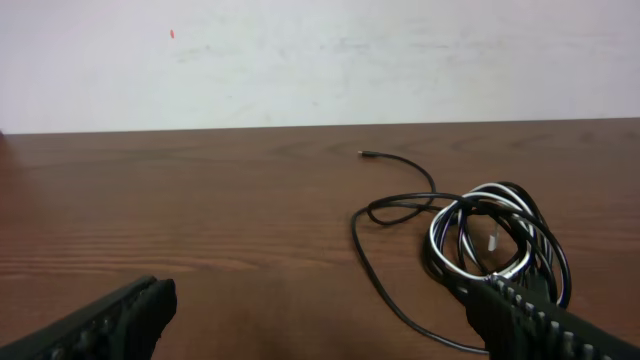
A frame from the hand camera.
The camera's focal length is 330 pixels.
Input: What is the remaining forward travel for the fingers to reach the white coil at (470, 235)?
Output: Approximately 22.2 centimetres
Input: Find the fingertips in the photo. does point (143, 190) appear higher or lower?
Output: Higher
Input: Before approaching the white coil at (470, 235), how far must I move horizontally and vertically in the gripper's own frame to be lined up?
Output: 16.2 centimetres right and 13.8 centimetres down
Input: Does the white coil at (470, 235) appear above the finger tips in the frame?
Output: Yes
